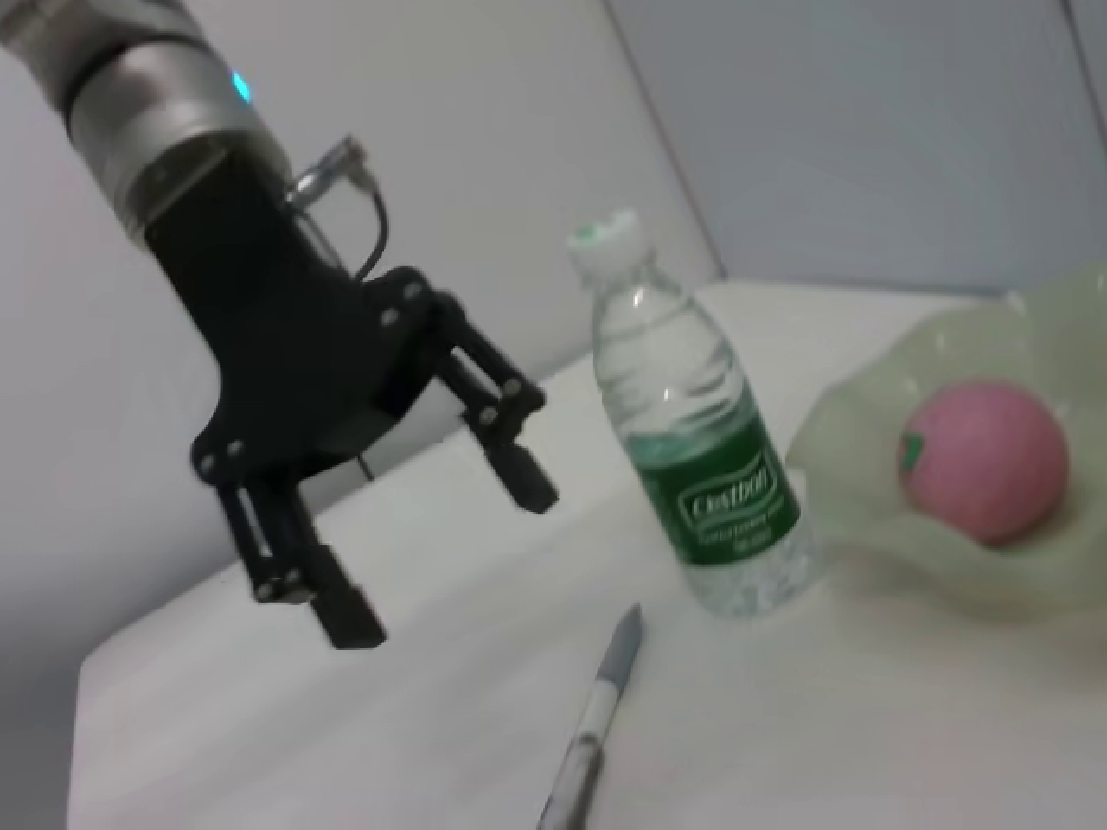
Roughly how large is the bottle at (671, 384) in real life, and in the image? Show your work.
Physical size ≈ 17.9 cm
Endpoints: (597, 225), (774, 606)
Apparent size = √((774 - 597)² + (606 - 225)²) = 420 px
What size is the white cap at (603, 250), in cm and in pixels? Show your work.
Physical size ≈ 3.0 cm
Endpoints: (574, 264), (643, 232)
Apparent size = √((643 - 574)² + (264 - 232)²) = 76 px
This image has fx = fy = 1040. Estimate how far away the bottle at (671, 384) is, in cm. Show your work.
Depth = focal length · physical size / apparent size = 1040 · 17.9 / 420 = 44.3 cm
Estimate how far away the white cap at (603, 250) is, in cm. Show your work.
Depth = focal length · physical size / apparent size = 1040 · 3.0 / 76 = 41.1 cm
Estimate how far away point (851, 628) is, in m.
0.420
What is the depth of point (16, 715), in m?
0.776
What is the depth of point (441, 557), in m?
0.651
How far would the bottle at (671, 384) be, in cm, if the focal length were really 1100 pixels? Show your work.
Depth = focal length · physical size / apparent size = 1100 · 17.9 / 420 = 46.9 cm
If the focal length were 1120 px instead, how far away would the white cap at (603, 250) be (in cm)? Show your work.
Depth = focal length · physical size / apparent size = 1120 · 3.0 / 76 = 44.2 cm
